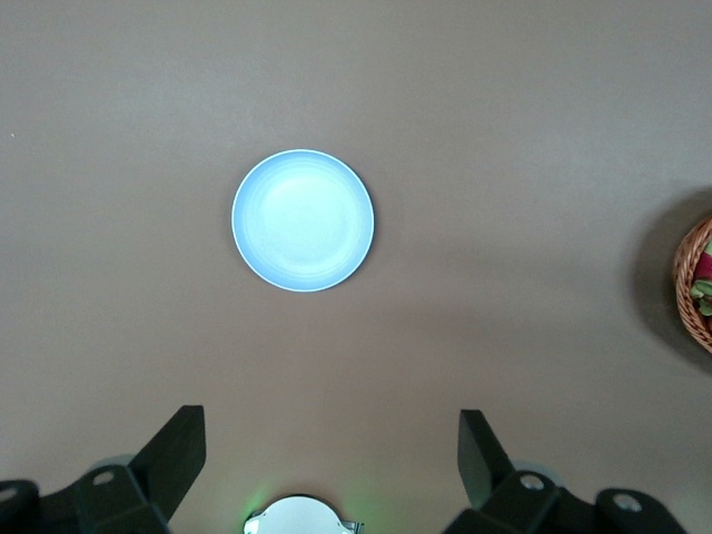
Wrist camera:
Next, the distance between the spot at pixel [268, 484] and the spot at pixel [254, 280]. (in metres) approx. 0.354 m
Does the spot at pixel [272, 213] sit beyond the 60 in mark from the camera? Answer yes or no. no
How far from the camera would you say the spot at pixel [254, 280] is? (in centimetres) approx. 64.8 cm
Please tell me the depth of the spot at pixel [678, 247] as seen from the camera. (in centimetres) approx. 63.3 cm
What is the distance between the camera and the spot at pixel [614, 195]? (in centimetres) approx. 61.8 cm
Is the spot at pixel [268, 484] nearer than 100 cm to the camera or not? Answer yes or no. yes
